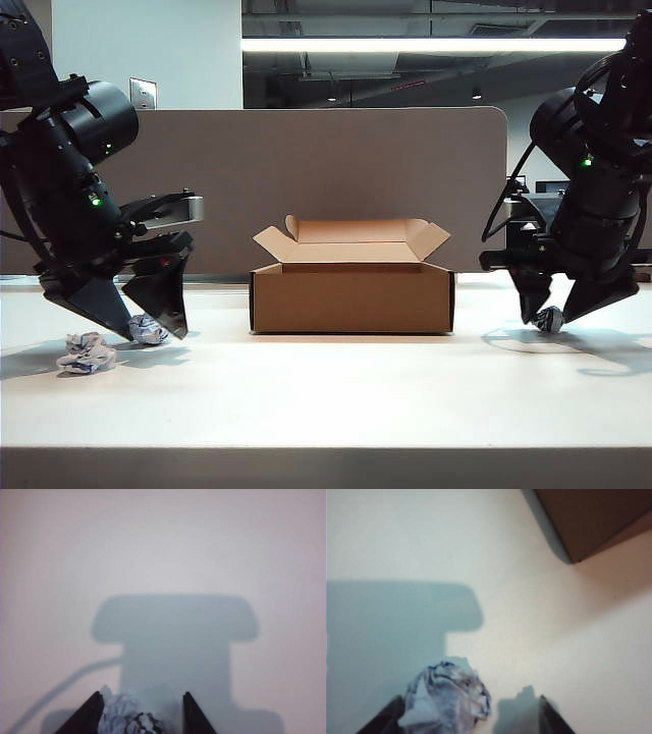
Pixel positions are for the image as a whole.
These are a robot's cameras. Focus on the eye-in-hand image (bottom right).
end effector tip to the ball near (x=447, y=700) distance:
1 centimeter
